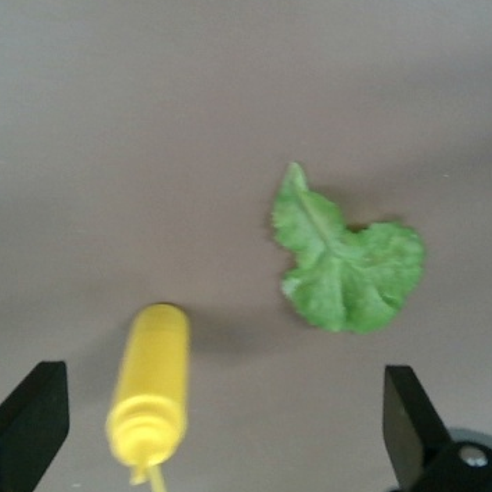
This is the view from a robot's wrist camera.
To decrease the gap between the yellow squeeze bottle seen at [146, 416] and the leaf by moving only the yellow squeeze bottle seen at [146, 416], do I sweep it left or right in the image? Right.
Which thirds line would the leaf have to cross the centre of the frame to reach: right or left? Left.
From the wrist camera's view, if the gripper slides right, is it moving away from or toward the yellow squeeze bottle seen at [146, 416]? Away from.
